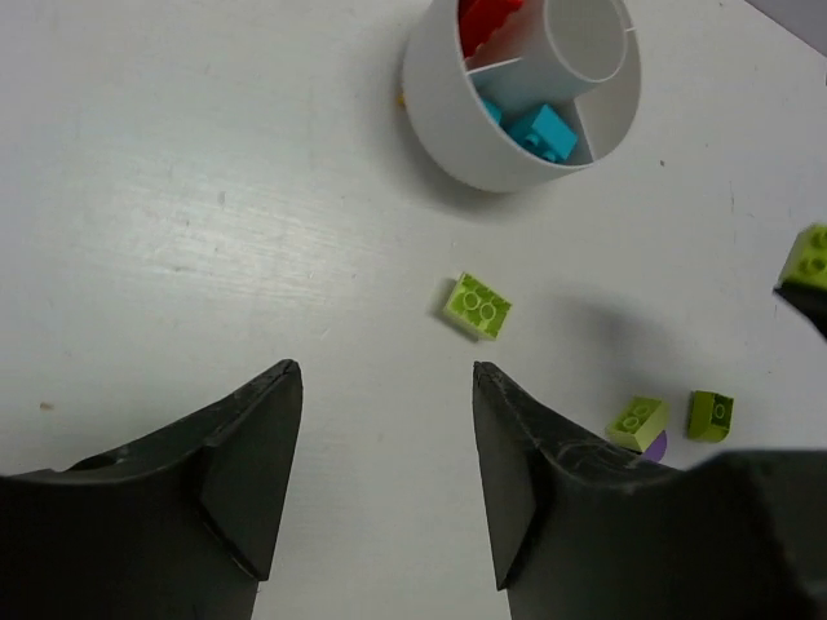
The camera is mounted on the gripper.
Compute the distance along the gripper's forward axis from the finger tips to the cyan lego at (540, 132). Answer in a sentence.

Measured along the approach axis, the fingertips are short of the cyan lego at (540, 132) by 0.198 m.

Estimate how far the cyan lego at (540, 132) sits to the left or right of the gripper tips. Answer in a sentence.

The lateral offset of the cyan lego at (540, 132) from the gripper fingertips is 0.087 m to the right.

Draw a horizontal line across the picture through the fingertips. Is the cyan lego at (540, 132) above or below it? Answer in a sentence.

In the picture, the cyan lego at (540, 132) is above the fingertips.

